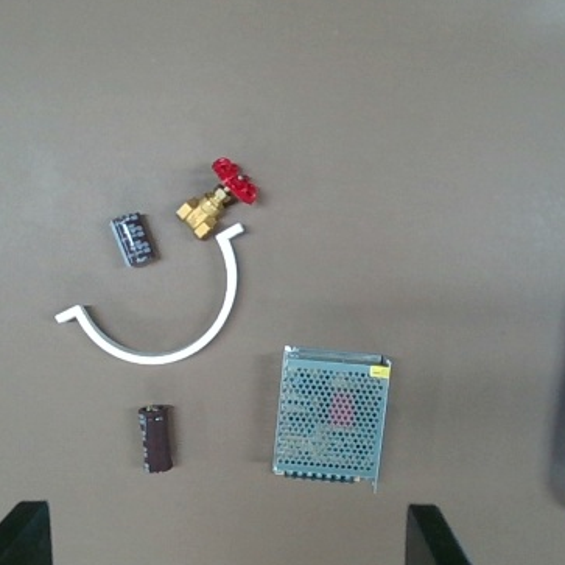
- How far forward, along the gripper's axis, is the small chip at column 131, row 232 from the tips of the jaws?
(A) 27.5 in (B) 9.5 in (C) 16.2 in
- C
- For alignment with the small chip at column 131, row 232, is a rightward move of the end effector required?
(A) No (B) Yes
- A
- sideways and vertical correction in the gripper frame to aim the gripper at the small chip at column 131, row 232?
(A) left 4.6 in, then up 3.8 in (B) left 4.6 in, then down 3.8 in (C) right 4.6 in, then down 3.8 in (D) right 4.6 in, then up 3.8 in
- A
